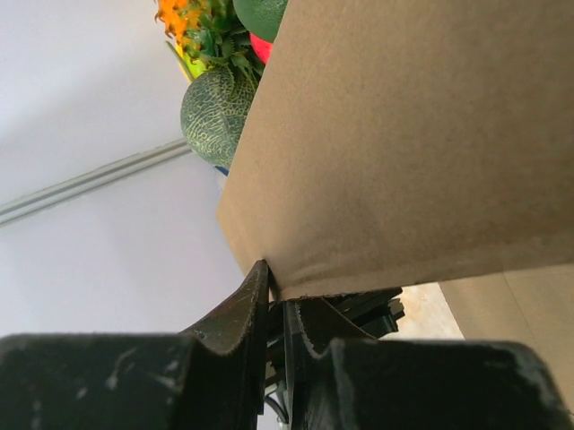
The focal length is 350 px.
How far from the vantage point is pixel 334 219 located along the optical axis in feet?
0.336

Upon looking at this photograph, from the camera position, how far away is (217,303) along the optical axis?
29.82 inches

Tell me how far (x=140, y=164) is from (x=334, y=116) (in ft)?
2.551

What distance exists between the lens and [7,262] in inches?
26.64

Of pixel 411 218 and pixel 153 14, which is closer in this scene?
pixel 411 218

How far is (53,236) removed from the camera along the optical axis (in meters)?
0.712

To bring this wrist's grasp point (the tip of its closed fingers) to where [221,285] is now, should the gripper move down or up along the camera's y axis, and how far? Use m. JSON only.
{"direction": "down", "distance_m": 0.128}

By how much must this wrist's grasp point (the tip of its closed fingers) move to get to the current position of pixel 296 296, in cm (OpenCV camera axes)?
(0.6, 0.2, -4.8)

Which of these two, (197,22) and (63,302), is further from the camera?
(63,302)

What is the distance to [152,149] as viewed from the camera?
0.796 meters

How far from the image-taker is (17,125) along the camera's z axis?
528 mm

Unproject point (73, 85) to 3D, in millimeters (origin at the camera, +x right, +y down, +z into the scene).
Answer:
(-317, -197, 517)

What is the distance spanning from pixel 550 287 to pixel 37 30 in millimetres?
575

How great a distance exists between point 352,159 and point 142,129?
0.706 metres

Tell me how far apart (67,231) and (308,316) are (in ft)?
2.575

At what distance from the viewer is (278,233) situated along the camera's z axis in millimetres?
136

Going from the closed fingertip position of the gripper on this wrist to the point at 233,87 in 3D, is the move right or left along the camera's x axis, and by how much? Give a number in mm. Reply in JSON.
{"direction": "left", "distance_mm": 54}

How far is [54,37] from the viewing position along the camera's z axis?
0.434m

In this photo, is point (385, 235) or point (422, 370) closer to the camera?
point (422, 370)

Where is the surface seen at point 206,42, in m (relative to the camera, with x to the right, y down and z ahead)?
(-0.082, -0.180, 0.358)

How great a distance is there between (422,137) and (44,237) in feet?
2.700

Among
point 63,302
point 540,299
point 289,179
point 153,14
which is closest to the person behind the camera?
point 289,179

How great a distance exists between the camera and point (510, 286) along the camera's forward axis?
0.252 metres

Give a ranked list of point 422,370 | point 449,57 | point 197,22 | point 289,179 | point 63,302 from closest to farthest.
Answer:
point 422,370, point 449,57, point 289,179, point 197,22, point 63,302

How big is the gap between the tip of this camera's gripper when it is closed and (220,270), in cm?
65.4

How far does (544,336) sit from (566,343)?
0.013 meters

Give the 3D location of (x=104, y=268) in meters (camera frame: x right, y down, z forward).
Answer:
(-0.376, 0.104, 0.720)
